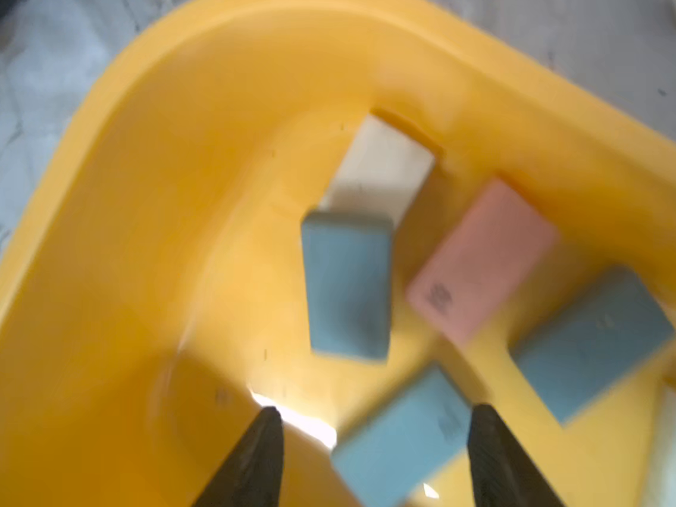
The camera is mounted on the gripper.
If the robot shifts sideways to the camera's left, does it go toward or away from the pink eraser located at (484, 265)? Answer: away from
In image coordinates where y increases downward, which object has the bigger y value: the blue eraser located at (402, 447) or the pink eraser located at (484, 265)? Answer: the blue eraser
Should the camera pan right to bring the pink eraser located at (484, 265) to the centre of the shot? Answer: yes
